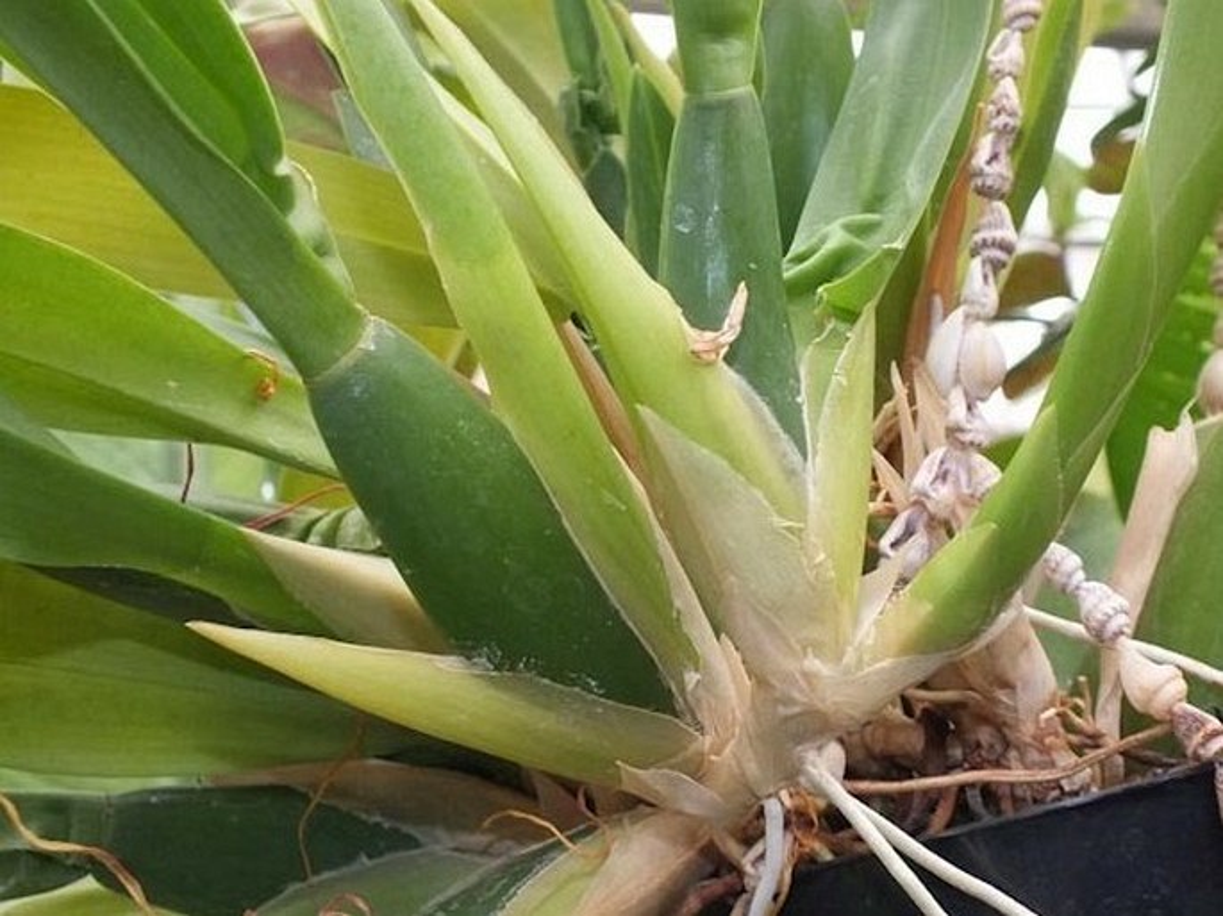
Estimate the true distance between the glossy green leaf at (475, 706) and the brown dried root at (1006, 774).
10.8 cm.
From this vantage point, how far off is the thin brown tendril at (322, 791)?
53.7 cm.
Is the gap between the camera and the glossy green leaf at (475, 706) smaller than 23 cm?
No.
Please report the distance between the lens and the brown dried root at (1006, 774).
47.6 cm.
